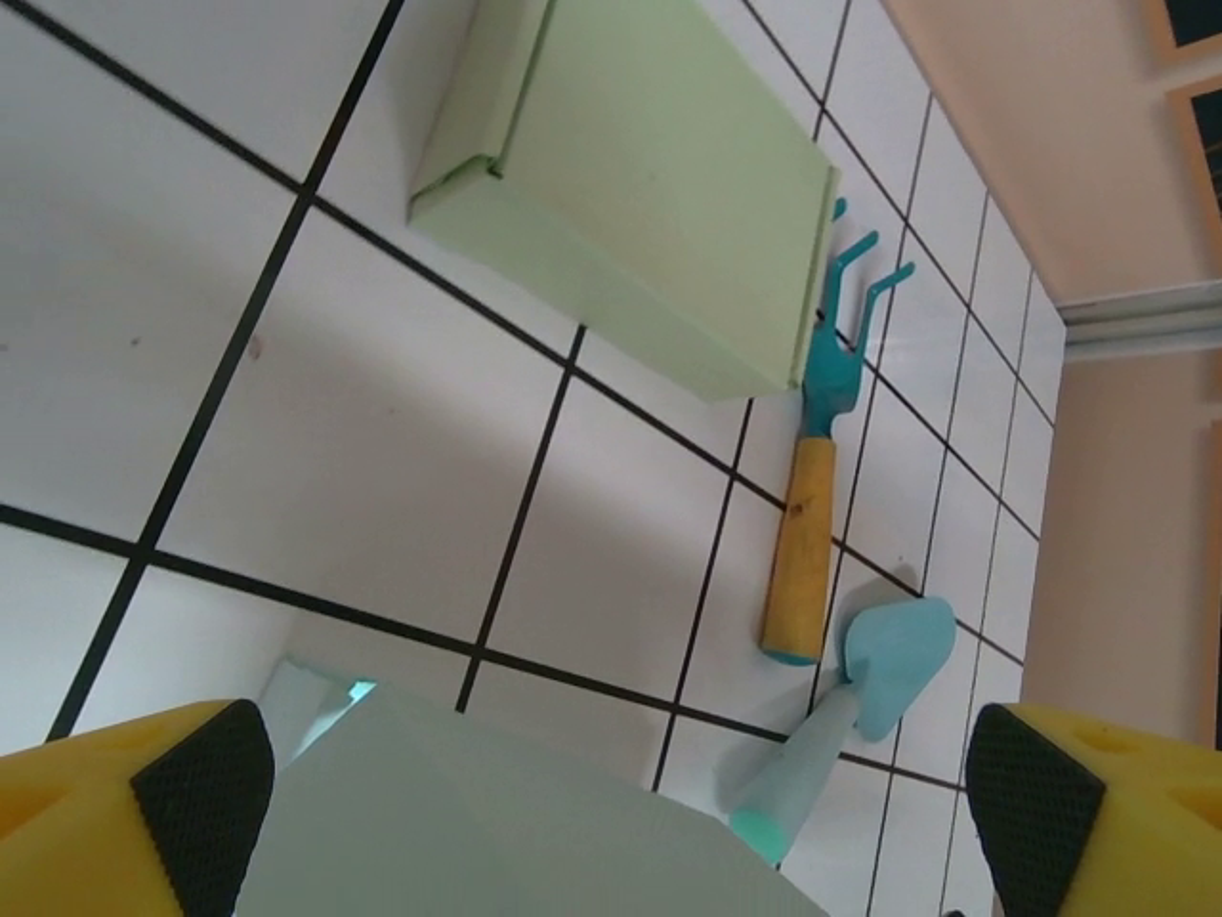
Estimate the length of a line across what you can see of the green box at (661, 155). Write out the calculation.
Actual span ≈ 11.0 cm
Endpoints: (569, 312), (729, 41)
Span in pixels = √((729 − 569)² + (312 − 41)²) = 315 px
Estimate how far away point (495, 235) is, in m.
0.218
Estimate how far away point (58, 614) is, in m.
0.162
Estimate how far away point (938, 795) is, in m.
0.466
